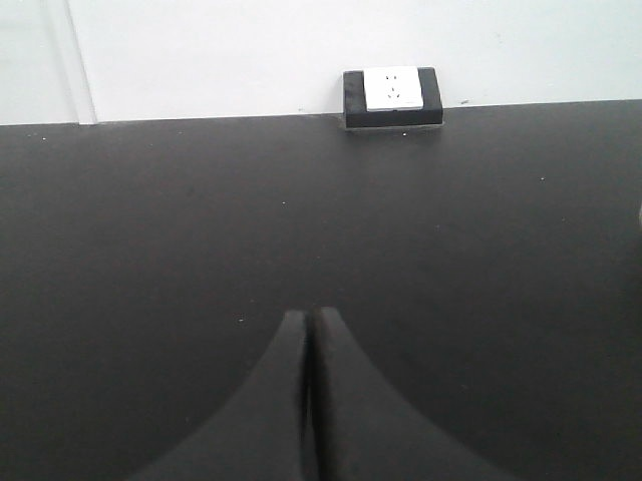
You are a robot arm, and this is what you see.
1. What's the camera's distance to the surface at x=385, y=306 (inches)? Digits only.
15
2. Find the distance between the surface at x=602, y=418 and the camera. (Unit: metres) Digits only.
0.28
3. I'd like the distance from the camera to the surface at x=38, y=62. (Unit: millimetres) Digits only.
806
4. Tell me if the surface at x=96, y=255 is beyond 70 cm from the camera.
No.
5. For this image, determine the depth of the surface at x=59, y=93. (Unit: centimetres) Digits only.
83
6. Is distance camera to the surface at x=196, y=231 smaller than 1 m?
Yes.
